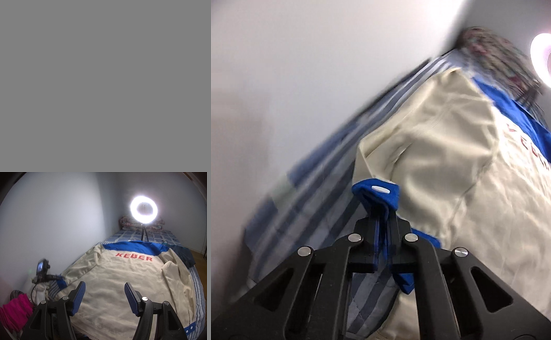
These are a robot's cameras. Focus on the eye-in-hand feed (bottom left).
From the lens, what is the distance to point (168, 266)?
0.307 metres

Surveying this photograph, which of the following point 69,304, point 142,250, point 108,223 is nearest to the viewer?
point 69,304

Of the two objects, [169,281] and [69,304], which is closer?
[69,304]

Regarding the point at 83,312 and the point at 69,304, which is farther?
the point at 83,312

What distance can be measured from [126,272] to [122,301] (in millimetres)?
163

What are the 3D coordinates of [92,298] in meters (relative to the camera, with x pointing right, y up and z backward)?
(-0.046, -0.156, -0.307)

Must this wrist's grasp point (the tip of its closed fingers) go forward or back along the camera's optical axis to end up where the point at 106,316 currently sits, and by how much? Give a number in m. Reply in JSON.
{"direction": "forward", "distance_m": 0.099}

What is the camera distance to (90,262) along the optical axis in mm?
489

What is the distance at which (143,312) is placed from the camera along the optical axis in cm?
5.5

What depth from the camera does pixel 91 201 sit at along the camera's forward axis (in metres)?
0.648

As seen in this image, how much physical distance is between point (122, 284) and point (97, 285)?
11.3 centimetres

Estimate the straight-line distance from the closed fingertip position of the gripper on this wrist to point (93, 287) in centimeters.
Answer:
24.7

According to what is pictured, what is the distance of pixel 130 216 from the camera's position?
41.68 inches

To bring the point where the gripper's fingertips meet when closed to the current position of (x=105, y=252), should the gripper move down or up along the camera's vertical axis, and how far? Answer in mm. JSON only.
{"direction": "up", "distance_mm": 98}

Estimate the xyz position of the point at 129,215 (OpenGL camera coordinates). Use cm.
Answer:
(42.1, 75.4, -109.5)

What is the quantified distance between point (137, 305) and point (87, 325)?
0.242 meters

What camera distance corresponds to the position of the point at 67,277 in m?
0.422

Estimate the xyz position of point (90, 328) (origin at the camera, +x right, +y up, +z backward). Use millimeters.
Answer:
(-44, -226, -196)

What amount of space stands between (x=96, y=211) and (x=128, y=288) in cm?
87.6

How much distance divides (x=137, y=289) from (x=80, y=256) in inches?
21.23

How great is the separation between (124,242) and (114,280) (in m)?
0.424

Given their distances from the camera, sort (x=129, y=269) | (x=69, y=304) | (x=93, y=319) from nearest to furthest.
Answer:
1. (x=69, y=304)
2. (x=93, y=319)
3. (x=129, y=269)

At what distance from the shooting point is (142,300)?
7.1 centimetres

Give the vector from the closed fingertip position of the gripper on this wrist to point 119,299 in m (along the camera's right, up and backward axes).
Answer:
(0.058, -0.109, -0.149)

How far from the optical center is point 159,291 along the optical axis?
25.0cm

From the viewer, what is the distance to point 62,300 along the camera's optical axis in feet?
0.222

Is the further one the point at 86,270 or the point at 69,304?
the point at 86,270
